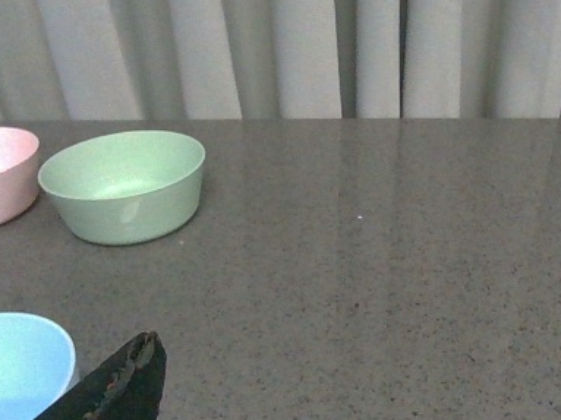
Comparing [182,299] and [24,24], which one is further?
[24,24]

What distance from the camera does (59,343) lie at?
0.765 feet

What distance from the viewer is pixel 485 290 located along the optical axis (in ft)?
1.196

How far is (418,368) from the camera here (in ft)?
1.018

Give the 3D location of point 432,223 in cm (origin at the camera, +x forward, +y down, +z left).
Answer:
(44.1, 1.0, -11.8)

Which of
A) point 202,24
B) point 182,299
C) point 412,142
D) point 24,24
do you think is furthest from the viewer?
point 24,24

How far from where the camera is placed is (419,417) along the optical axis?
281mm

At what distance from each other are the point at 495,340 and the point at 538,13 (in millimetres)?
390

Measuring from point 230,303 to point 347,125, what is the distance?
0.314 metres

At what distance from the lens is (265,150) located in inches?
22.80

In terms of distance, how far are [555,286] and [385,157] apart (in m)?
0.227

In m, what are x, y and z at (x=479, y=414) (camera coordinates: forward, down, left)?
(0.279, 0.102, -0.099)

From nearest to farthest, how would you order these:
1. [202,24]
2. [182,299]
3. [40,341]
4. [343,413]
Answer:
1. [40,341]
2. [343,413]
3. [182,299]
4. [202,24]

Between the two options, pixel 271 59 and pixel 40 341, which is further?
pixel 271 59

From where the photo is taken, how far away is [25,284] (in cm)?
40.3

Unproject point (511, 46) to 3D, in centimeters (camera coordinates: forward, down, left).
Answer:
(59.8, -17.5, -24.6)

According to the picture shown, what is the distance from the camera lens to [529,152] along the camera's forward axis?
542 mm

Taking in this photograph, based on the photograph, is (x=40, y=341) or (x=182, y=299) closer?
(x=40, y=341)

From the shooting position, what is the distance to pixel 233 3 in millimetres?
621

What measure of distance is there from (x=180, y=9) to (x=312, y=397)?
0.450 meters

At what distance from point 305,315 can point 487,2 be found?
1.407 feet

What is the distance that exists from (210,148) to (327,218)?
18.5cm

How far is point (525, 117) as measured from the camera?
623 millimetres
